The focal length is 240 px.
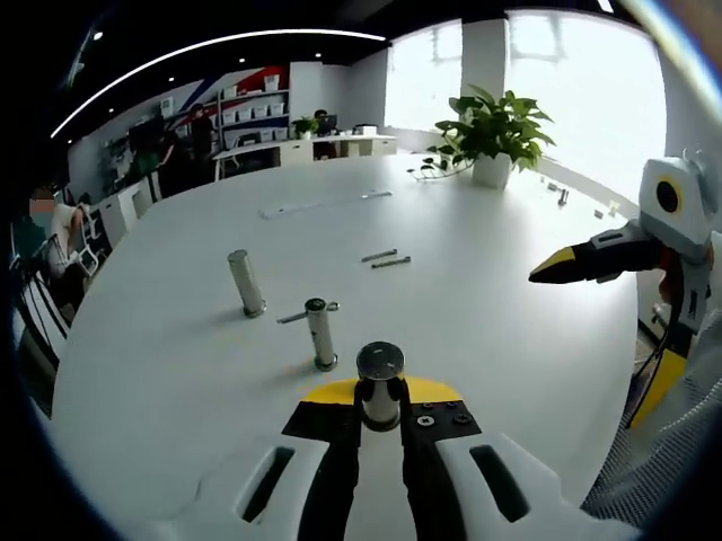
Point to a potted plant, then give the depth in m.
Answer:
(491, 129), 0.584 m

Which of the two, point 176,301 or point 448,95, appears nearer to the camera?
point 176,301

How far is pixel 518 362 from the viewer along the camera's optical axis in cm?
17.6

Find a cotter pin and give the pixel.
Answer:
(296,317)

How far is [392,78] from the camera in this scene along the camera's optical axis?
304.8cm

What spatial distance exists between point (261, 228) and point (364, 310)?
0.262m

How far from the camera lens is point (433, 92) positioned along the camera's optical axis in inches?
100.62

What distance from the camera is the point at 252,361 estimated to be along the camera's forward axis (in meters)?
0.169

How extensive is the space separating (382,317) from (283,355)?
0.096 m

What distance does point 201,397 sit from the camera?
13.2 centimetres

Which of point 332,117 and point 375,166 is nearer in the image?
point 375,166

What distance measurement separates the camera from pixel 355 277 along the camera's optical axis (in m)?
0.268

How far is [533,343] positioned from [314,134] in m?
3.627

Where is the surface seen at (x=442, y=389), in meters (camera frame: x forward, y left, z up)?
(0.091, -0.028, -0.048)

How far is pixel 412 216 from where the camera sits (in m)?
0.422

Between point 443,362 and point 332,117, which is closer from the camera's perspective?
point 443,362

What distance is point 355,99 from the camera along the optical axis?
4.032 metres

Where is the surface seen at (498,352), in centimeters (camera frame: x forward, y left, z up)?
(18.7, -10.9, -6.8)

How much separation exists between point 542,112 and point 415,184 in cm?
49.3
